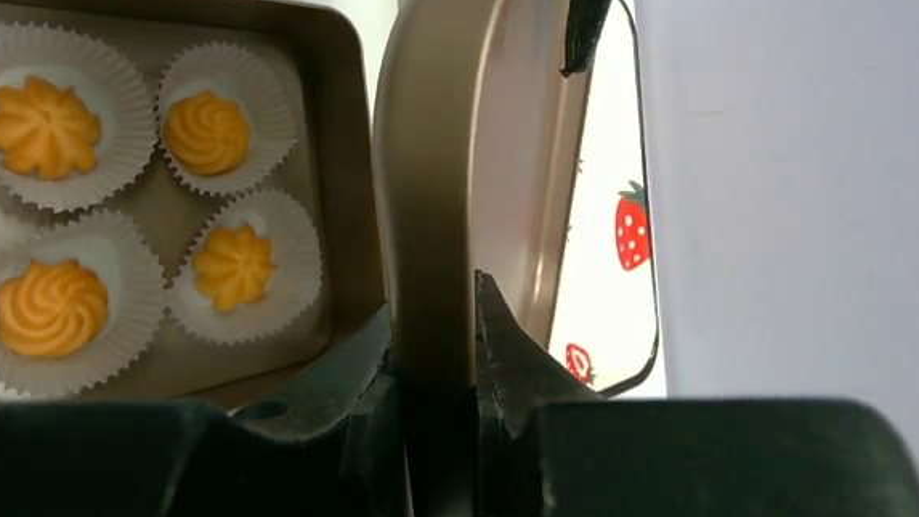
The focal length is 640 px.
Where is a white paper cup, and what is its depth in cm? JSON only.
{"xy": [105, 241], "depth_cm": 27.1}
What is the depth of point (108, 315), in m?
0.273
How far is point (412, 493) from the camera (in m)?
0.099
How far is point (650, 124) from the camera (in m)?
0.623
